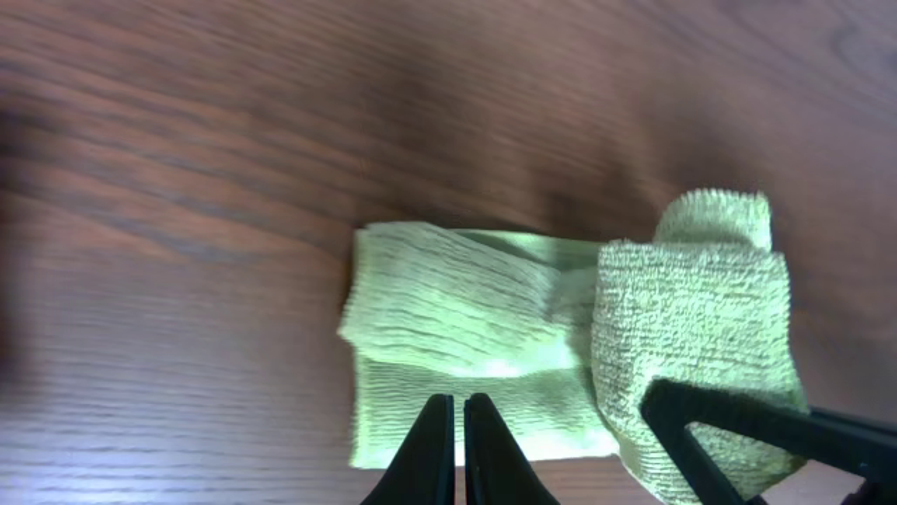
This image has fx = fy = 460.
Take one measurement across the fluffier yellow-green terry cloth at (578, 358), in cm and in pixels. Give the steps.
Actual span ≈ 16.7 cm
Endpoints: (356, 382), (787, 337)
Span in the image = √((787 - 356)² + (382 - 337)²) = 433 px
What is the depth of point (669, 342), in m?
0.15
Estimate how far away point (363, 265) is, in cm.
20.8
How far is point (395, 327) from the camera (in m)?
0.21
